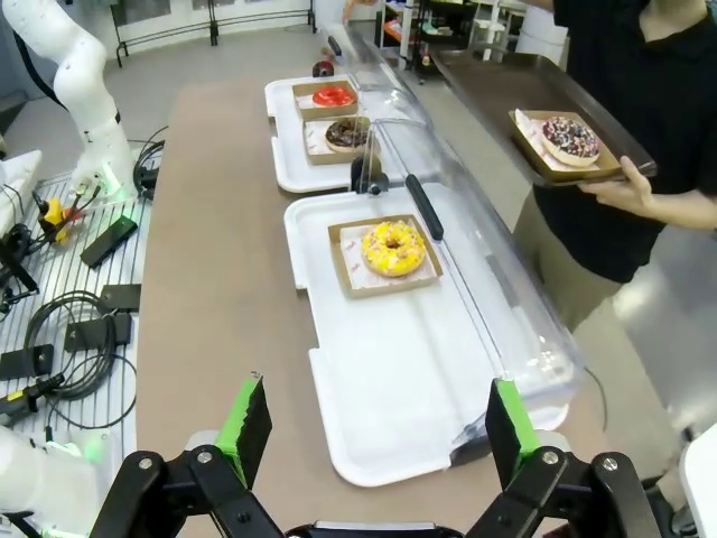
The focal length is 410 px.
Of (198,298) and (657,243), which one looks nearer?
(198,298)

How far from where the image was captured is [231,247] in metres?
0.632

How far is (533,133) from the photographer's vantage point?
0.492 m

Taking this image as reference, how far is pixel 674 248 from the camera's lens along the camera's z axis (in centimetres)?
196.2

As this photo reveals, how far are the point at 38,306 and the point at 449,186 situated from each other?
0.870 metres

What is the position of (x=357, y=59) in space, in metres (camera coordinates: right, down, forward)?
(-0.003, -0.398, 0.671)

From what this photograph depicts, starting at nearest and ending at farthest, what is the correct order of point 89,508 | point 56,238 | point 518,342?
point 518,342
point 89,508
point 56,238

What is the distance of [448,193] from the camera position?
0.459 metres

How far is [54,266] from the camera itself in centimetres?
77.8

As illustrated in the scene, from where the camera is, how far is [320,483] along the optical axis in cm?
42.2

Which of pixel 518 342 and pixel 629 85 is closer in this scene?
pixel 518 342

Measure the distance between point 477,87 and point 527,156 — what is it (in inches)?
6.74

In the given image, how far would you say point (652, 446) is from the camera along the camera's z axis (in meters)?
1.257

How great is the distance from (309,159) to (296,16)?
3.698 meters

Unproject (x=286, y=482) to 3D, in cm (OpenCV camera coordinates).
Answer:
(-8.3, 23.2, 42.1)

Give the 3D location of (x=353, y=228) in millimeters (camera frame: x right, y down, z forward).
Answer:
(-9, -79, 632)

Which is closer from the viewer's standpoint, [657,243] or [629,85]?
[629,85]

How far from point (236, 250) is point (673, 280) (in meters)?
2.273

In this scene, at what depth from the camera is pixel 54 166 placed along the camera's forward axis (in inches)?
83.89

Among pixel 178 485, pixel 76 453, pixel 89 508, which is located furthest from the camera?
pixel 76 453

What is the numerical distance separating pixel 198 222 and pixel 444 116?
2322mm

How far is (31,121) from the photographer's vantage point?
2569 mm

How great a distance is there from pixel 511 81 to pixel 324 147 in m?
0.382
